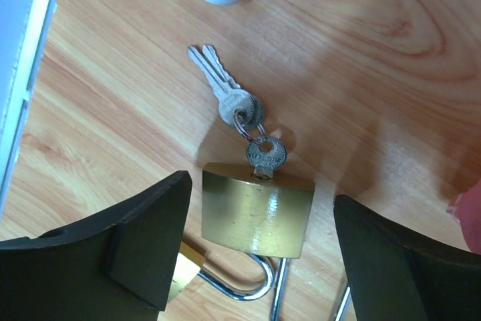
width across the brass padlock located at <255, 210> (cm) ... 5.6
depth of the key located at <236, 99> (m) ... 0.136
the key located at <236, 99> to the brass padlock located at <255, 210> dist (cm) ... 5.5
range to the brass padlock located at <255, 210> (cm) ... 14.5
